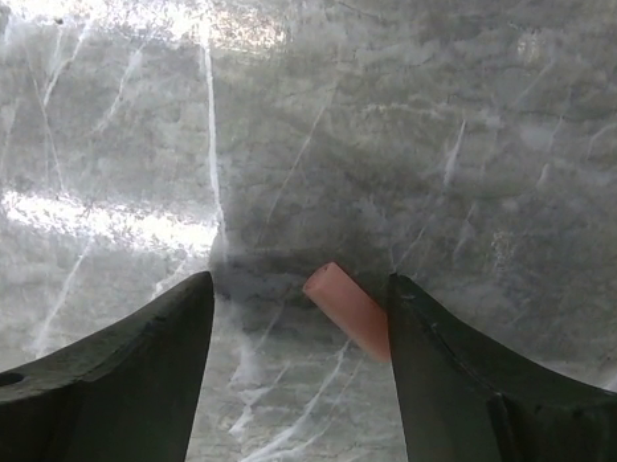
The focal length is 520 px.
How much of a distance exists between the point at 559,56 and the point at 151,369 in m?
0.118

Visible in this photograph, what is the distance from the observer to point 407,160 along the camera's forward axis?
0.139 metres

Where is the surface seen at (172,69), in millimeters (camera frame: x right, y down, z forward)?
(-36, -42, 136)

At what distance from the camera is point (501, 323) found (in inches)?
6.00

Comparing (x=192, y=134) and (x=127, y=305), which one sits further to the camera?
(x=127, y=305)

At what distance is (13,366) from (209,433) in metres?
0.069

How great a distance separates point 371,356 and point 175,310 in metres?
0.070

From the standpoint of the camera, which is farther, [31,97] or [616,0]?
[31,97]

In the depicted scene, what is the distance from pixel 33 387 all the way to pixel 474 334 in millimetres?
73

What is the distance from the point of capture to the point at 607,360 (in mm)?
154

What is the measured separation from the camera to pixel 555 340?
0.153 m

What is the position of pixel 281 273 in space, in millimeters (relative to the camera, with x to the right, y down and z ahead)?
(-8, 12, 153)

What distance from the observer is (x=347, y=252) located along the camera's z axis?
149 mm

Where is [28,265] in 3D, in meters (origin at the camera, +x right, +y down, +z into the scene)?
(-0.086, 0.011, 0.160)

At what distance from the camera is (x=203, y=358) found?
0.452ft

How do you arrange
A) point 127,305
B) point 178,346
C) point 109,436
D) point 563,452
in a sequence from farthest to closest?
point 127,305 > point 178,346 > point 109,436 > point 563,452

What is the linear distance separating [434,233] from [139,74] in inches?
3.57

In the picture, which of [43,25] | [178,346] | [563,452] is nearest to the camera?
[563,452]

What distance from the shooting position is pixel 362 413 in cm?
16.8

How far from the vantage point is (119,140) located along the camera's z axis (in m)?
0.144

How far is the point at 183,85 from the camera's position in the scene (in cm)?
13.7

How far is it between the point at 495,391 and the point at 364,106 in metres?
0.086

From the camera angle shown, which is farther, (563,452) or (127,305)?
(127,305)
